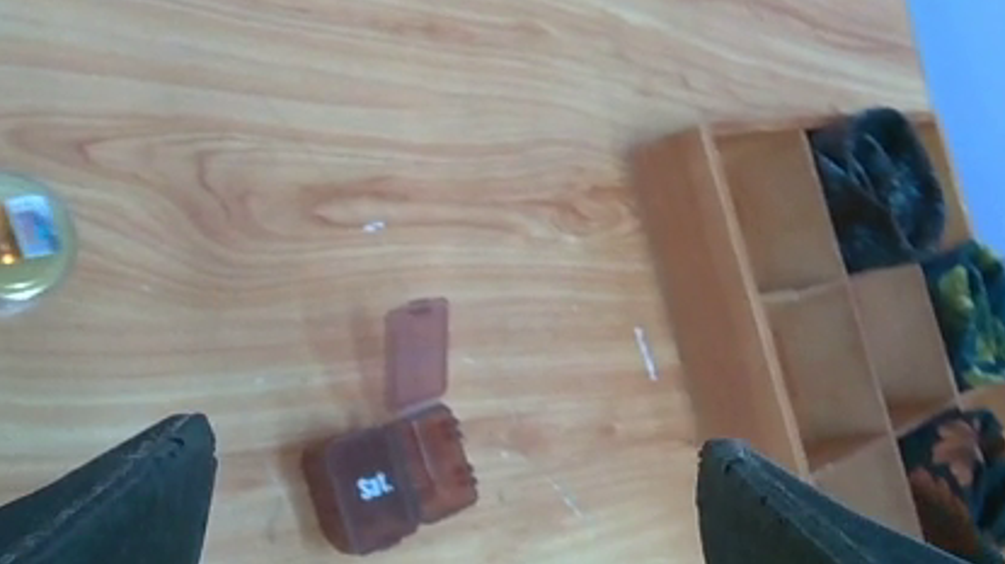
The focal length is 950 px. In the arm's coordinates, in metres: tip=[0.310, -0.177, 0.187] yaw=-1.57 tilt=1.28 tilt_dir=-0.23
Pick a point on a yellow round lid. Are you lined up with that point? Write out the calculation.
Yellow round lid: at (1, 233)
Spot straight below the gripper: (103, 536)
Offset right in the picture ~ -0.046 m
Offset up in the picture ~ 0.080 m
Picture right, in the arm's axes = (cos(yaw), sin(yaw)) = (cos(-1.57), sin(-1.57)) = (0.001, -1.000)
Picture up, in the arm's axes = (-sin(yaw), cos(yaw)) = (1.000, 0.001)
Move = offset right * picture right + offset up * picture up = -0.046 * (0.001, -1.000) + 0.080 * (1.000, 0.001) = (0.080, 0.046) m
Target = tip + move = (0.310, -0.177) + (0.080, 0.046) = (0.390, -0.131) m
Distance to move = sqrt(0.080**2 + 0.046**2) = 0.092 m
Lined up (within 0.02 m)? 0.092 >= 0.02, so no
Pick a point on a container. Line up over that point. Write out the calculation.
Container: at (391, 475)
Spot straight below the gripper: (103, 536)
Offset right in the picture ~ 0.087 m
Offset up in the picture ~ 0.027 m
Picture right, in the arm's axes = (cos(yaw), sin(yaw)) = (cos(-1.57), sin(-1.57)) = (0.001, -1.000)
Picture up, in the arm's axes = (-sin(yaw), cos(yaw)) = (1.000, 0.001)
Move = offset right * picture right + offset up * picture up = 0.087 * (0.001, -1.000) + 0.027 * (1.000, 0.001) = (0.027, -0.087) m
Target = tip + move = (0.310, -0.177) + (0.027, -0.087) = (0.337, -0.264) m
Distance to move = sqrt(0.027**2 + (-0.087)**2) = 0.091 m
Lined up before the move (within 0.02 m)? 0.091 >= 0.02, so no
